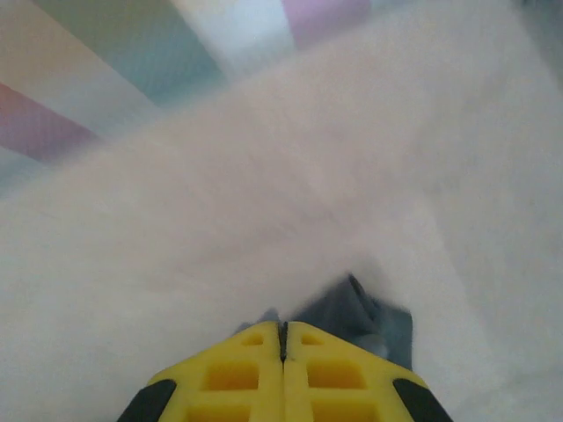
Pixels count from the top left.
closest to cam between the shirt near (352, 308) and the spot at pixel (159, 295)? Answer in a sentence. In the comparison between the shirt near (352, 308) and the spot at pixel (159, 295), the closer to the camera is the shirt near (352, 308).
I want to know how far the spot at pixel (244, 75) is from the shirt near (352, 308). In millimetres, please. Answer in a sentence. The spot at pixel (244, 75) and the shirt near (352, 308) sit about 266 millimeters from each other.
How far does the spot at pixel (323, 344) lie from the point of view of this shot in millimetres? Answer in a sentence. Looking through the camera, the spot at pixel (323, 344) is about 78 millimeters away.
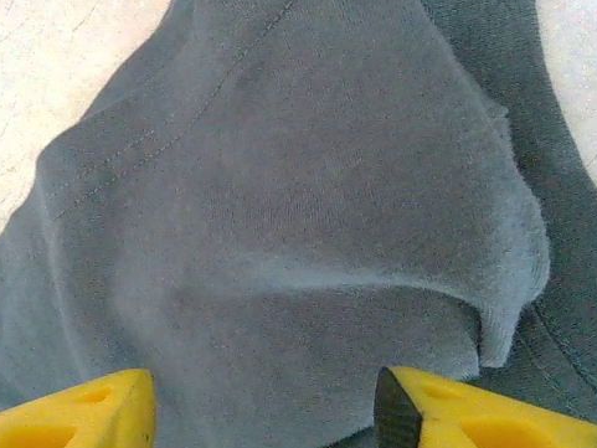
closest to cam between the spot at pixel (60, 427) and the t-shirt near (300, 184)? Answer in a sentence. In the comparison between the spot at pixel (60, 427) and the t-shirt near (300, 184), the closer to the camera is the spot at pixel (60, 427).
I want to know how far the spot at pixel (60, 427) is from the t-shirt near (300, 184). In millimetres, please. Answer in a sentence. The spot at pixel (60, 427) and the t-shirt near (300, 184) sit about 71 millimeters from each other.
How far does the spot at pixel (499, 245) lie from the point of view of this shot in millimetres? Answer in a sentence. Looking through the camera, the spot at pixel (499, 245) is about 101 millimeters away.
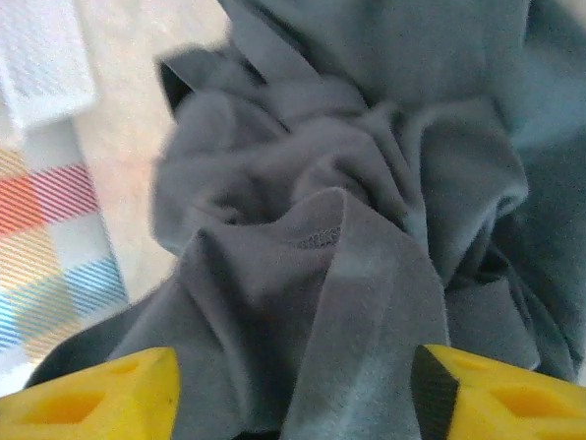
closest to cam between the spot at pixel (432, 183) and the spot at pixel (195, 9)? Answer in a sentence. In the comparison between the spot at pixel (432, 183) and the spot at pixel (195, 9), the closer to the camera is the spot at pixel (432, 183).
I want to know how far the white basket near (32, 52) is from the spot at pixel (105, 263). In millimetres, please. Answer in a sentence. The white basket near (32, 52) and the spot at pixel (105, 263) sit about 392 millimeters from each other.
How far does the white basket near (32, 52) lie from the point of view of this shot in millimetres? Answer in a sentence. Looking through the camera, the white basket near (32, 52) is about 415 millimeters away.
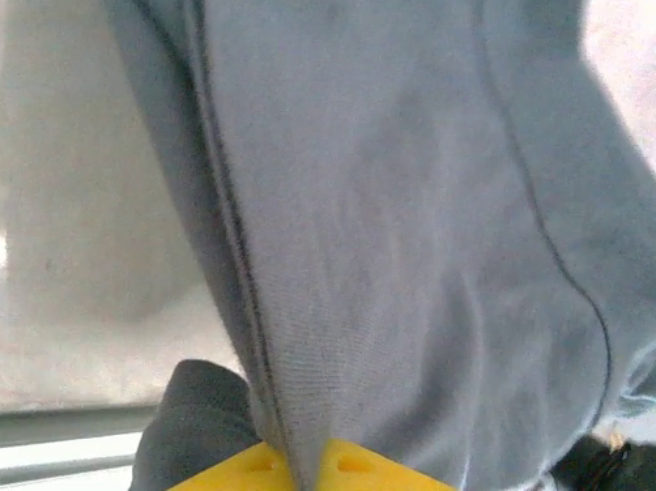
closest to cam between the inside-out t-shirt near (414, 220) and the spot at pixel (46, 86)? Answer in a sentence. In the comparison between the inside-out t-shirt near (414, 220) and the spot at pixel (46, 86), the closer to the camera is the spot at pixel (46, 86).
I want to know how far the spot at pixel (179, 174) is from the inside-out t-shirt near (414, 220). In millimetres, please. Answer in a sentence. The spot at pixel (179, 174) and the inside-out t-shirt near (414, 220) sit about 112 millimeters from each other.
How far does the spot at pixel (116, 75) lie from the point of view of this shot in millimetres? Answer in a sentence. Looking through the camera, the spot at pixel (116, 75) is about 149 millimeters away.
